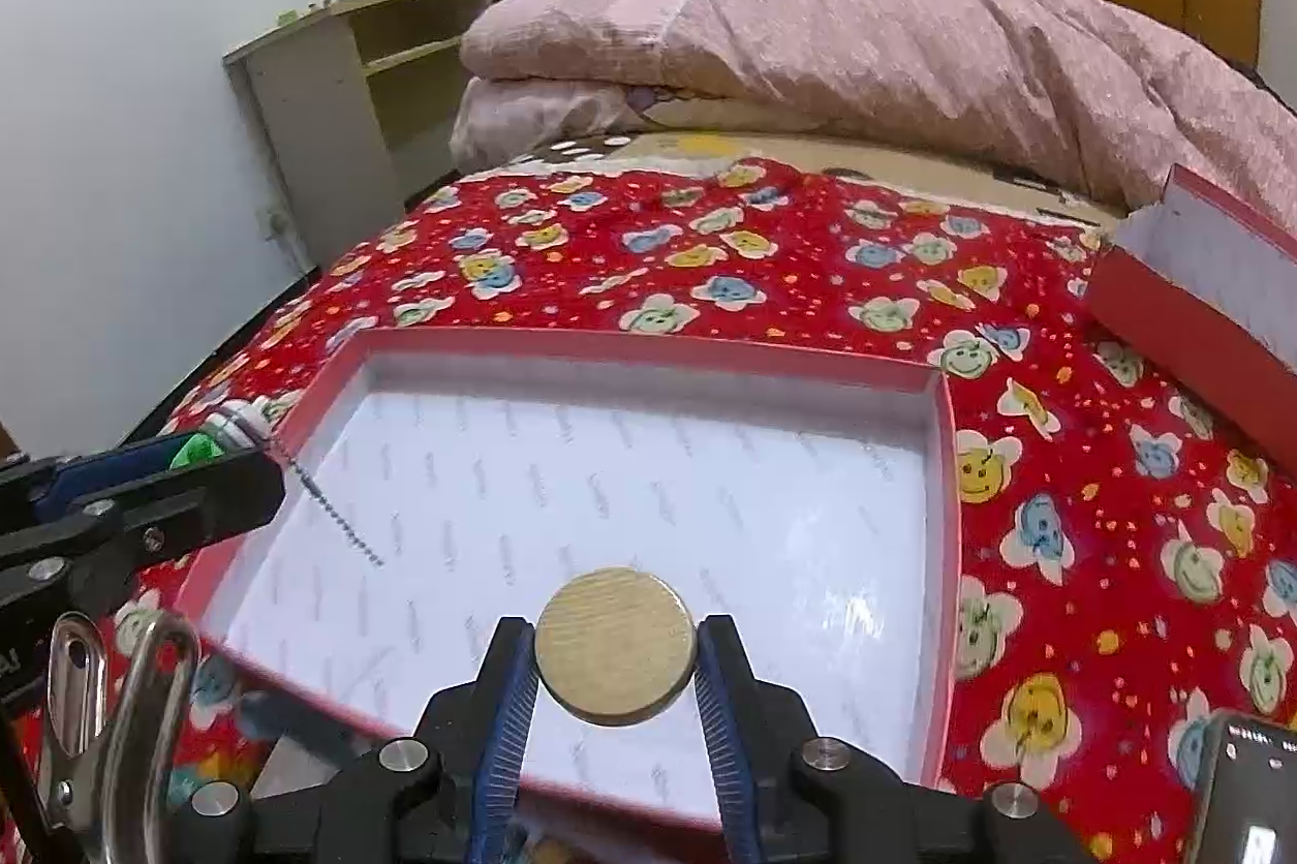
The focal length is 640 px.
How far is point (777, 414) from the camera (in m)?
0.260
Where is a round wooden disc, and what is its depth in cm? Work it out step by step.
Position in the image: (616, 634)
Edges: (534, 646), (692, 646)
Apparent size = 692 - 534 = 158 px
Actual size ≈ 3.0 cm
Distance = focal length × actual size / apparent size = 640 × 3.0 / 158 = 12.2 cm
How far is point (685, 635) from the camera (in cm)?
11.5
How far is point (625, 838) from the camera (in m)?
0.160
